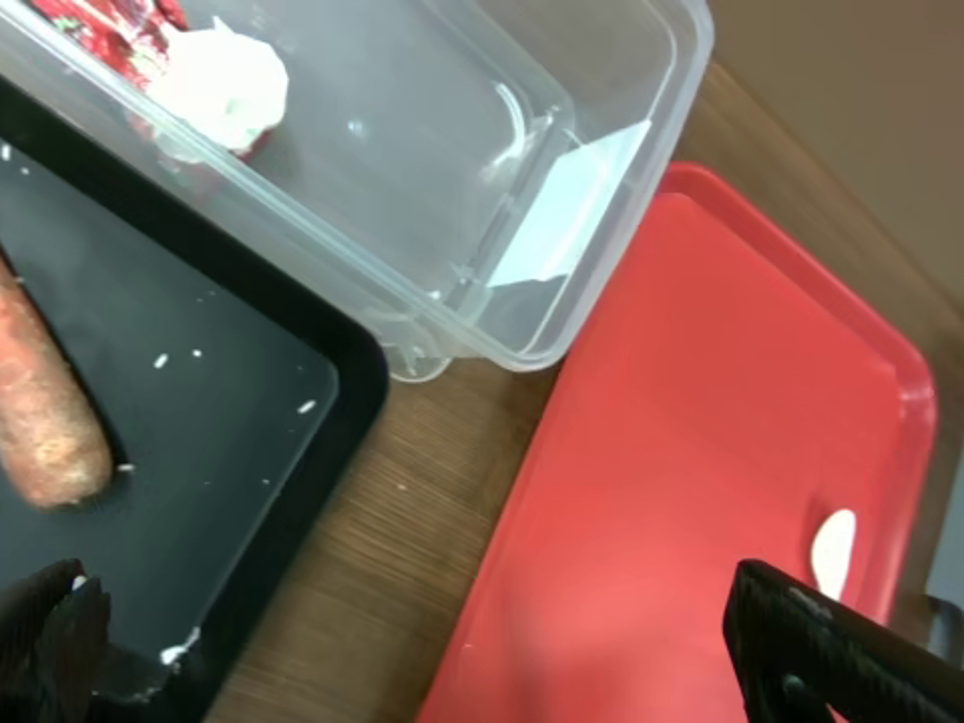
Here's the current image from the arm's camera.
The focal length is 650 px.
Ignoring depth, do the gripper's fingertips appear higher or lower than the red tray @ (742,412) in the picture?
Lower.
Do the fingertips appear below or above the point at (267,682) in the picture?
Above.
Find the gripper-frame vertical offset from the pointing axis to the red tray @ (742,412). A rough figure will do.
Down by 13 cm.
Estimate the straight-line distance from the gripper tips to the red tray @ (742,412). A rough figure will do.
Roughly 37 cm.
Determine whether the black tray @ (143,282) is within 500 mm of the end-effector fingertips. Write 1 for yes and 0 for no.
1
